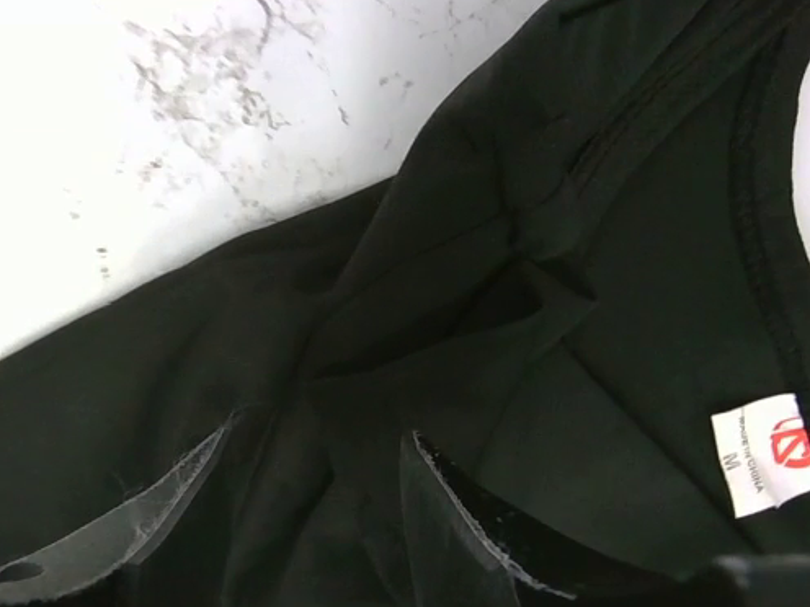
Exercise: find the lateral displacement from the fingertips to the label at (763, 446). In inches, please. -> Right 4.8 in
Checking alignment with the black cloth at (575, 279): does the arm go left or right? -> Right
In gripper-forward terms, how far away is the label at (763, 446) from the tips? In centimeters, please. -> Around 1.3 cm
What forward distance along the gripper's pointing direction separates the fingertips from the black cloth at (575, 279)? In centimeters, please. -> Around 3.9 cm
